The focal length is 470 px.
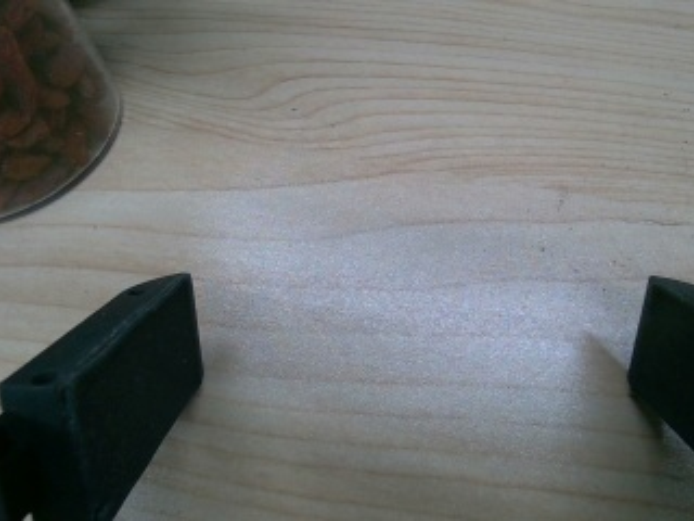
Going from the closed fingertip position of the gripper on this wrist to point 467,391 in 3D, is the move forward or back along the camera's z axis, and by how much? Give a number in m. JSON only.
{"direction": "back", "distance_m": 0.017}

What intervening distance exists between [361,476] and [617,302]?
0.066 m

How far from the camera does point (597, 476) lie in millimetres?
85

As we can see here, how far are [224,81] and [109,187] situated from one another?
0.045 meters

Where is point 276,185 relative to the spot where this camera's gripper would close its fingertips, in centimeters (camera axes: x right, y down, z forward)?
(-3.3, -2.5, 0.9)

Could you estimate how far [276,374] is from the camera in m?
0.098

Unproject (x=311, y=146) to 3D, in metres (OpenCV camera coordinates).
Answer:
(-0.009, -0.030, 0.126)

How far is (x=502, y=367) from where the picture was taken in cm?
9.6

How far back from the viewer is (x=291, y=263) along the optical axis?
0.360ft

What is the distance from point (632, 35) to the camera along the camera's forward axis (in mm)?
141

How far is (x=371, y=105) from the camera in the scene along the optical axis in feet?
0.433

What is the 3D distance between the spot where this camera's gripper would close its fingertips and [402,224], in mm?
15

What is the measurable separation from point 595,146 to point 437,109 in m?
0.044

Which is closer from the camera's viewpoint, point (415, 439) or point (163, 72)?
point (415, 439)

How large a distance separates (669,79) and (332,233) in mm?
110

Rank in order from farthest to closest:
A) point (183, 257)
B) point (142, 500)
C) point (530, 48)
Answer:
point (530, 48)
point (183, 257)
point (142, 500)

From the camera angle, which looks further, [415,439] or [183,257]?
[183,257]

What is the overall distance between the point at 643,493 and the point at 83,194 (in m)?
0.141

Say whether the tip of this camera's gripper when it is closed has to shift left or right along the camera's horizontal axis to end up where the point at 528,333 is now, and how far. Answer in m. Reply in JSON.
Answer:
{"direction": "right", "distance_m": 0.024}

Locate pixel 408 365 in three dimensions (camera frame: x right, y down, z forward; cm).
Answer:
(1.3, 2.2, 9.7)

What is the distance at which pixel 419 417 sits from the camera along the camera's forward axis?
92 millimetres

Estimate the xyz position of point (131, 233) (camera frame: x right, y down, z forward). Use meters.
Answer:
(-0.052, -0.007, 0.116)

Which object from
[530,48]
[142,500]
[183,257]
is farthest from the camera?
[530,48]

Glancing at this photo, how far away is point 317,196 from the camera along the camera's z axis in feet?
0.389

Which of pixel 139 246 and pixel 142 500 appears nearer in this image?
pixel 142 500

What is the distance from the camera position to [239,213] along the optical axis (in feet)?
0.385

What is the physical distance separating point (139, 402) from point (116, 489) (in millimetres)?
11
